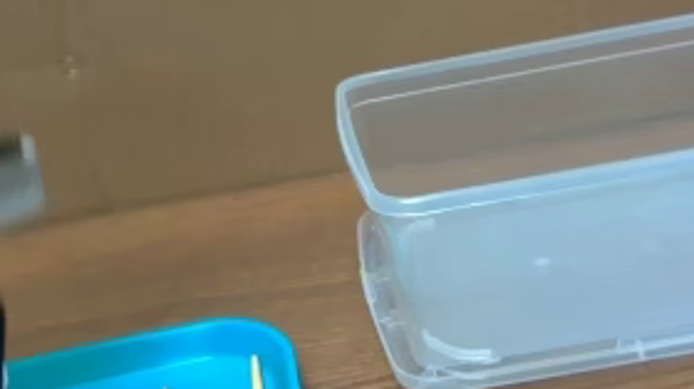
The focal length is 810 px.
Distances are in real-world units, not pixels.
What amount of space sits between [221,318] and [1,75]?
265 millimetres

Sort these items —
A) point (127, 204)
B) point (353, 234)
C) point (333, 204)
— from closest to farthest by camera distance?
1. point (353, 234)
2. point (333, 204)
3. point (127, 204)

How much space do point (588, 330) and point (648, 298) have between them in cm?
3.1

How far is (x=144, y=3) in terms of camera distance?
1.862 ft

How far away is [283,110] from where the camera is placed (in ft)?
2.017

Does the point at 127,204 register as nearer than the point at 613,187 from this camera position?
No

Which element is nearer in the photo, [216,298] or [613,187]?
[613,187]

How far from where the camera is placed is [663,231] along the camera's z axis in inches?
14.21

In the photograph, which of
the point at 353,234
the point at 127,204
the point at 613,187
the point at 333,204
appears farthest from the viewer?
the point at 127,204

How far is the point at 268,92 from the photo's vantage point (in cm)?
60.7

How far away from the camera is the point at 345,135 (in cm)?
41.0

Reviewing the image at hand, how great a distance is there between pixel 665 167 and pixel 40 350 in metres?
0.357

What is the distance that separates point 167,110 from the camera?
60.6cm

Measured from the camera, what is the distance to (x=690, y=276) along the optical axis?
0.377 metres

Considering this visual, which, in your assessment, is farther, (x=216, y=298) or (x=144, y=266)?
(x=144, y=266)

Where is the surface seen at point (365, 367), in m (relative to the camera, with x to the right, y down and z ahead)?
(0.009, 0.089, 0.412)

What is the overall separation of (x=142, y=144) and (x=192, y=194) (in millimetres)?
56

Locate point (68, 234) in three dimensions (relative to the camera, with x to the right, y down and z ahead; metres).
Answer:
(-0.216, 0.031, 0.612)

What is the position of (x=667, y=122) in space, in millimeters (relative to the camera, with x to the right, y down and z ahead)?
(204, -46, 524)

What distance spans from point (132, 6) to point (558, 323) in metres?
0.368

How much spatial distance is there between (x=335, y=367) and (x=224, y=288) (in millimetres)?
117

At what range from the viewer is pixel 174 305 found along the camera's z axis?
0.493m

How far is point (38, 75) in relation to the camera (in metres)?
0.583
